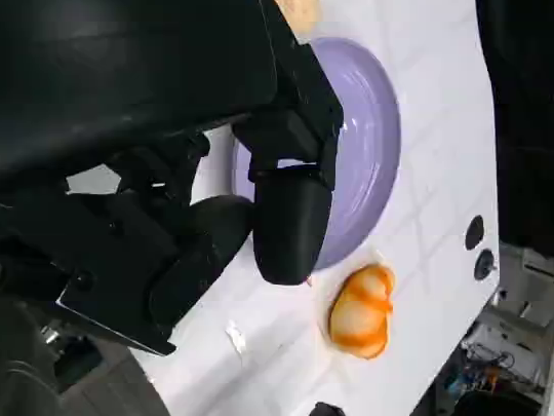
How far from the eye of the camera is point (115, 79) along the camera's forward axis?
0.200 ft

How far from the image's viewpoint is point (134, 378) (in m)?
1.03

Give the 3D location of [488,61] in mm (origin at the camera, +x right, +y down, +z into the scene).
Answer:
(397, -276, 742)

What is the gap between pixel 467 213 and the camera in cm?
59.2

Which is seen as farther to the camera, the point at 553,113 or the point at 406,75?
the point at 553,113

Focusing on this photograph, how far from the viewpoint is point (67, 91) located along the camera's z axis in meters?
0.06

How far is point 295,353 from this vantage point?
1.348ft

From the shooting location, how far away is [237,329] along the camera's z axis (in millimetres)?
350

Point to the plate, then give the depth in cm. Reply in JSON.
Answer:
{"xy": [372, 150], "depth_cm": 39.3}

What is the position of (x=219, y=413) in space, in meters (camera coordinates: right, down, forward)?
(-0.052, 0.184, 0.361)

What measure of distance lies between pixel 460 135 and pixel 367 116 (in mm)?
217

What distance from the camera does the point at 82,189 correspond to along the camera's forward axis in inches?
9.50

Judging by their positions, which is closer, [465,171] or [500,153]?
[465,171]

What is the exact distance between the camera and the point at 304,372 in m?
0.43

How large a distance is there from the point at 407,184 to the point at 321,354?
217 mm

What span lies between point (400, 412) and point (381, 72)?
50.8cm

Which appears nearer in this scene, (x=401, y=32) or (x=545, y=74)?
(x=401, y=32)

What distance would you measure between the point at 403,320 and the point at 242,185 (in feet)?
1.16
